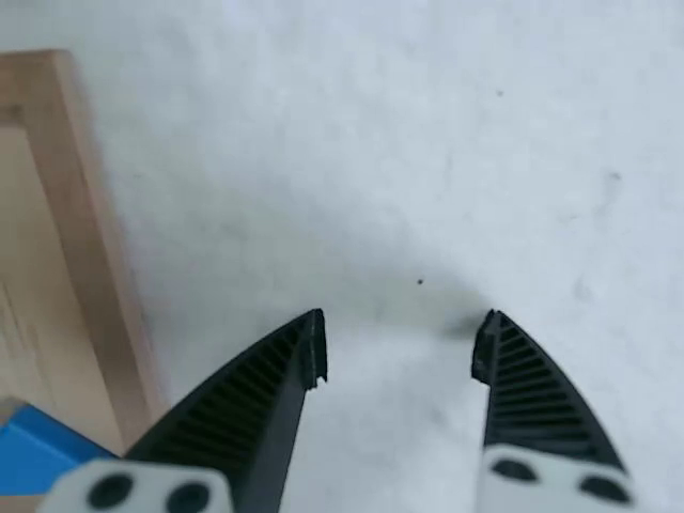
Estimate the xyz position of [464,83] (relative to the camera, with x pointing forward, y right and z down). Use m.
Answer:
(0.104, 0.024, -0.037)

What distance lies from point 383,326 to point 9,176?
0.312ft

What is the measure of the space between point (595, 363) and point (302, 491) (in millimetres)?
91

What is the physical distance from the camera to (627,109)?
0.106m

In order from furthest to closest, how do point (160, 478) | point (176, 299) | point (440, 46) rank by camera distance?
1. point (176, 299)
2. point (440, 46)
3. point (160, 478)

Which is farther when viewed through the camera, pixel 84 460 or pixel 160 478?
pixel 84 460

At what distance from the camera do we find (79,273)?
0.118m

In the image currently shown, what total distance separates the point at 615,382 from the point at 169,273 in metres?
0.119

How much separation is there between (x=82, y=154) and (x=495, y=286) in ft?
0.330

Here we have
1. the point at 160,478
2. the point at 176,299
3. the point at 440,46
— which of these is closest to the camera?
the point at 160,478

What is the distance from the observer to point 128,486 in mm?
70

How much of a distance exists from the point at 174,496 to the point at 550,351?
0.314 ft

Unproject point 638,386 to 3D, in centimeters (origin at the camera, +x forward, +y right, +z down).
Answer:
(13.0, 7.6, 3.5)

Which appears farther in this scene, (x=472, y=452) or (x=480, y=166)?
(x=472, y=452)

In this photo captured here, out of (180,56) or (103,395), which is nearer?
(180,56)

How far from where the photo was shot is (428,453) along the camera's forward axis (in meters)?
0.140

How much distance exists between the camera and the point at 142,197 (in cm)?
11.3

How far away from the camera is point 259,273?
0.119m

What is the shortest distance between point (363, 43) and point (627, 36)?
0.181 feet

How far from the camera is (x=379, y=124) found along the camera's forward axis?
106 mm

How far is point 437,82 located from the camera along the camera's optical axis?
0.103 meters

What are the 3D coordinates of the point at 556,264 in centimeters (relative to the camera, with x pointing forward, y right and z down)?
(11.8, 4.9, 0.2)

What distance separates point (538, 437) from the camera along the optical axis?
0.271ft
